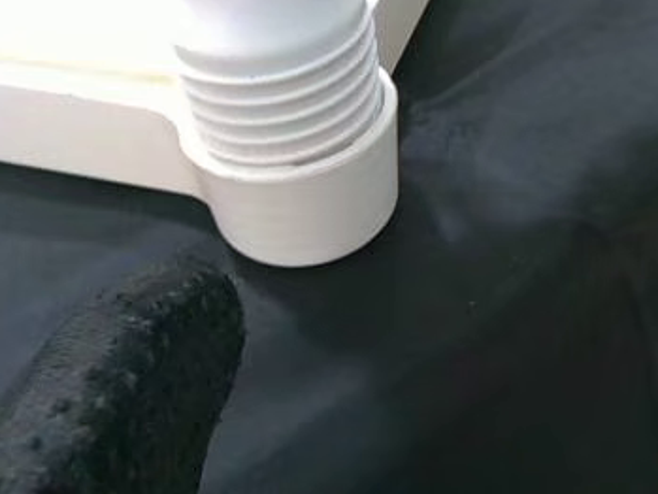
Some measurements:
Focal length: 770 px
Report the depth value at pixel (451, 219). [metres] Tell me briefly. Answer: Around 0.232 m.
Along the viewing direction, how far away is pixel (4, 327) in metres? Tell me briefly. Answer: 0.224 m, roughly.
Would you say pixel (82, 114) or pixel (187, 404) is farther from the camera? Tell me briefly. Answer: Pixel (82, 114) is farther.
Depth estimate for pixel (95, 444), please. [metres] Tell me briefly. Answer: About 0.066 m.
